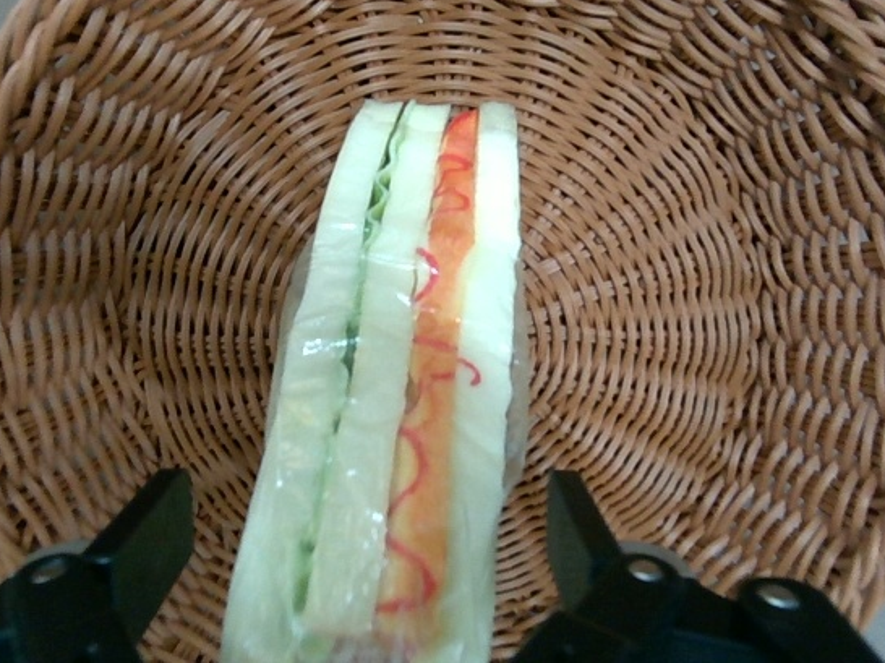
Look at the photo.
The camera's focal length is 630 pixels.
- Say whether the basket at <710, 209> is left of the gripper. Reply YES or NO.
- NO.
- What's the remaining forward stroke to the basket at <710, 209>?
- About 0.058 m.
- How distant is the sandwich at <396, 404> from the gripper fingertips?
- About 0.046 m.
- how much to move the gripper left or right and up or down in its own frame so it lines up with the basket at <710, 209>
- 0.109 m to the right, 0.068 m up.
